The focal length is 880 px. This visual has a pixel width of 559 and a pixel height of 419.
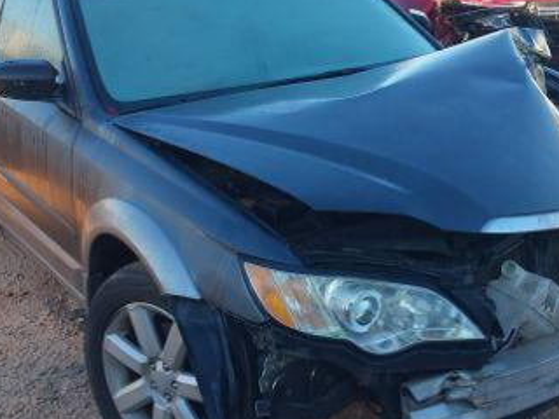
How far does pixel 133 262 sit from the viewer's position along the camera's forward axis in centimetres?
309

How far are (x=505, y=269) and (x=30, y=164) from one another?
2040 millimetres

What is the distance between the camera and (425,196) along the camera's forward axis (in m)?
2.50

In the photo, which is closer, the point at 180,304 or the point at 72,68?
the point at 180,304

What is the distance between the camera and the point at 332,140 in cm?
269

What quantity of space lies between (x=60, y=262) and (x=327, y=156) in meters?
1.50

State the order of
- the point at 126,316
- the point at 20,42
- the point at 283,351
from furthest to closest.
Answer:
the point at 20,42 > the point at 126,316 > the point at 283,351

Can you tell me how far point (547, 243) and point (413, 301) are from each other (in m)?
0.69

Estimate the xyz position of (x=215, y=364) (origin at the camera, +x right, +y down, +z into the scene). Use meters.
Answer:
(-0.18, 0.44, 2.50)

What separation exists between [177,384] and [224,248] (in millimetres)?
564

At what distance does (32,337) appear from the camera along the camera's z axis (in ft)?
13.6

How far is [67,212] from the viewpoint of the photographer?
338 cm

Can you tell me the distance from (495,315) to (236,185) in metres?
0.87

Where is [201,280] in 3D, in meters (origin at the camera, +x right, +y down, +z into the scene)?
(-0.23, 0.21, 2.57)

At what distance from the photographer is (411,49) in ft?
12.5

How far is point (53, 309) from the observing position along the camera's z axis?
14.4ft

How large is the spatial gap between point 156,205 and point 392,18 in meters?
1.78

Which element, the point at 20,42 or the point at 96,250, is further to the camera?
the point at 20,42

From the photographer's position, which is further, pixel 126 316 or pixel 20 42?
pixel 20 42

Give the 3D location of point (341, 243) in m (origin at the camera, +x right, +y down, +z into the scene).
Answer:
(0.18, 0.10, 2.58)

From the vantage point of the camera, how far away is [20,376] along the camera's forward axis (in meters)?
3.80

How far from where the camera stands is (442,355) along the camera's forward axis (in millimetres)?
2352

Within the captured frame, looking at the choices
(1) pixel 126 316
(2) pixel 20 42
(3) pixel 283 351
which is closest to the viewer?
(3) pixel 283 351
